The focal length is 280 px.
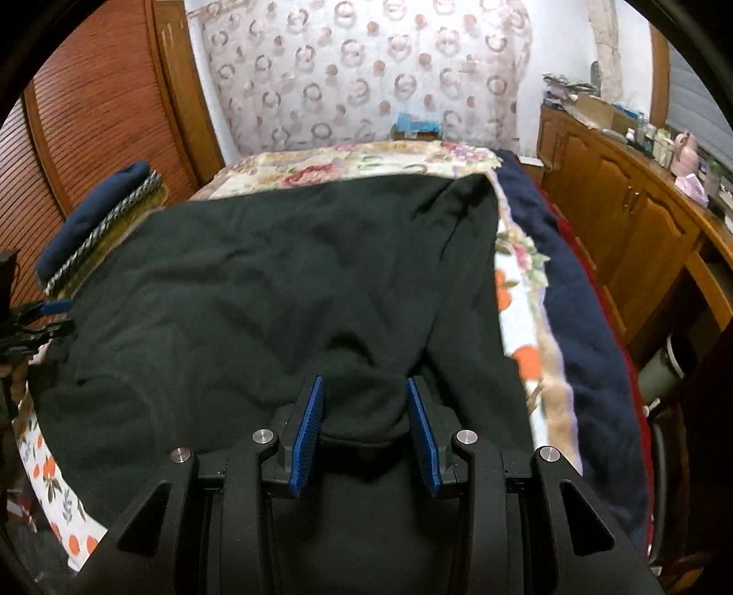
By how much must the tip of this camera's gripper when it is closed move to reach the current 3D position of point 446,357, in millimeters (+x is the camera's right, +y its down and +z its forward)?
(37, -15, 1)

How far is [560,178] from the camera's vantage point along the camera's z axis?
1.263 m

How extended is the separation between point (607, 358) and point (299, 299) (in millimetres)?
525

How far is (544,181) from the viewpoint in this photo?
1.495m

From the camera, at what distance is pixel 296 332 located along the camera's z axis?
0.490 ft

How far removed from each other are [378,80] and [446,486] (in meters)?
2.012

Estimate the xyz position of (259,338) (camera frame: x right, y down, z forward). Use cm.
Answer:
(-5.9, 1.4, 15.1)

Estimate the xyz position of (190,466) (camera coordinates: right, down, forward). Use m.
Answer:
(-0.048, 0.042, 0.058)

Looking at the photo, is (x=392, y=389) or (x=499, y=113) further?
(x=499, y=113)

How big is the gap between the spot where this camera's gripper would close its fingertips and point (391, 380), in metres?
0.016

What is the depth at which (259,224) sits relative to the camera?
212mm

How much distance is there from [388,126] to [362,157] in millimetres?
819

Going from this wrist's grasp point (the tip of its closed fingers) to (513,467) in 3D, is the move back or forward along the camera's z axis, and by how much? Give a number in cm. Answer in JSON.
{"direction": "back", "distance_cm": 6.7}

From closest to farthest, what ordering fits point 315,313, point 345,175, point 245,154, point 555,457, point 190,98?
1. point 555,457
2. point 315,313
3. point 345,175
4. point 190,98
5. point 245,154

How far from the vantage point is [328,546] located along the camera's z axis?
92mm

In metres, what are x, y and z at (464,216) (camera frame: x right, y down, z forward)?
(0.080, -0.078, 0.210)

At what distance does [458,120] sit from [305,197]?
1811 millimetres

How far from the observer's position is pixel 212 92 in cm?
139.8

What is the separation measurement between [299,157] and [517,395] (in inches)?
53.76

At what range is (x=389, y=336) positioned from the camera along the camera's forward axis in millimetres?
140

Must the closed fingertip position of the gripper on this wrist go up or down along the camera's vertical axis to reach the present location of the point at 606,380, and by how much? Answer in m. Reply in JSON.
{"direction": "down", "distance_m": 0.079}

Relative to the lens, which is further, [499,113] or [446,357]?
[499,113]

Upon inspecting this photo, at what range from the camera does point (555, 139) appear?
1204mm

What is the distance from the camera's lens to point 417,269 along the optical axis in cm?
17.2

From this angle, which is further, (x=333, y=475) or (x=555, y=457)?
(x=333, y=475)

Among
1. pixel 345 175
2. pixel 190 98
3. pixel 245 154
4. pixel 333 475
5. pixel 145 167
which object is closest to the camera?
pixel 333 475

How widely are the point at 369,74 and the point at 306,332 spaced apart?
6.350 feet
